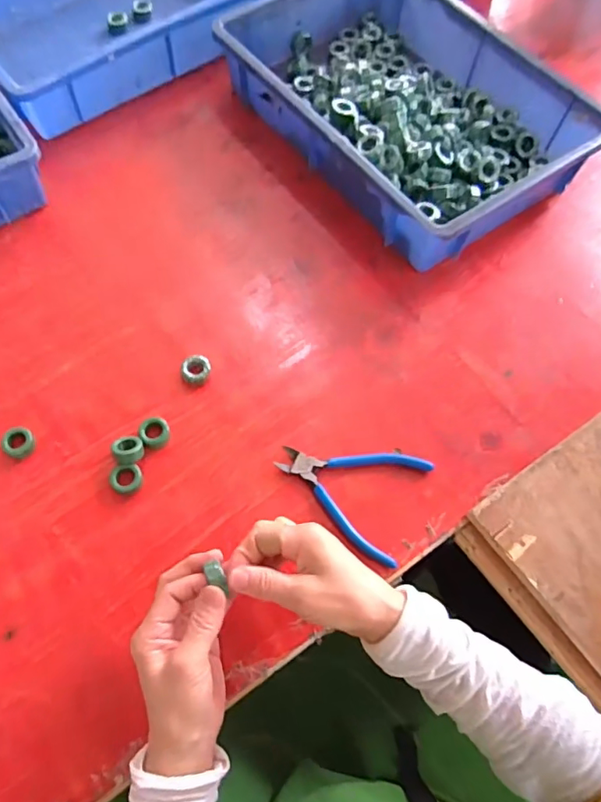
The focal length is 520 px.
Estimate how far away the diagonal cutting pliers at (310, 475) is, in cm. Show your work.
Edges: (284, 447), (395, 570)
Physical size across the view ≈ 16.3 cm
Size in pixels = √((395 - 284)² + (570 - 447)²) = 166 px
Depth = focal length · physical size / size in pixels = 520 · 16.3 / 166 = 51.1 cm
